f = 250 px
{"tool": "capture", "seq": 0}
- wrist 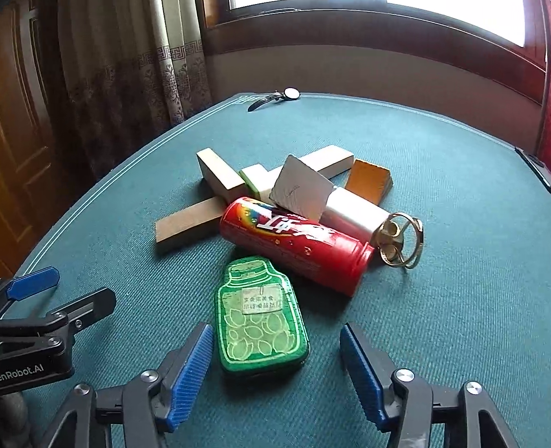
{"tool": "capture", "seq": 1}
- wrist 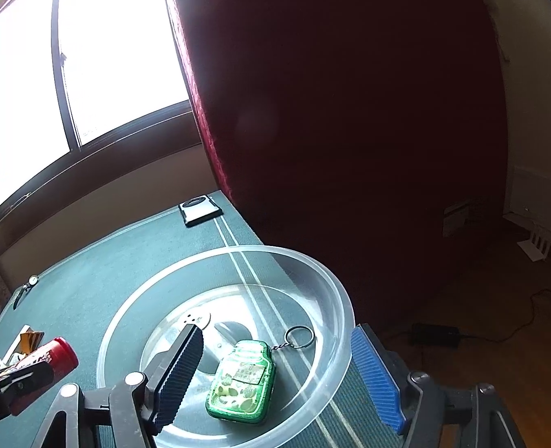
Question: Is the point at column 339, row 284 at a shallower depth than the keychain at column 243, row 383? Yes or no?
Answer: no

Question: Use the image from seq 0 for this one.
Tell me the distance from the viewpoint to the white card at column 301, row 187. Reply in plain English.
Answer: 150 millimeters, roughly.

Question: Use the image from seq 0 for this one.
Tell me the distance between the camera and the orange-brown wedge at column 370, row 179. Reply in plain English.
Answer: Roughly 187 millimeters from the viewpoint.

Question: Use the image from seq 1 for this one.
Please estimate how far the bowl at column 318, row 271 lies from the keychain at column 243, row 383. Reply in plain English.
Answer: I get 117 millimeters.

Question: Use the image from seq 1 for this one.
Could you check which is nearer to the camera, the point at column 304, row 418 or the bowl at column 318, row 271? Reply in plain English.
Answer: The closer one is the point at column 304, row 418.

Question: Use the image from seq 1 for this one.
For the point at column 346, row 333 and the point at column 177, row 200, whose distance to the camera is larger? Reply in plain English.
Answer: The point at column 177, row 200 is farther.

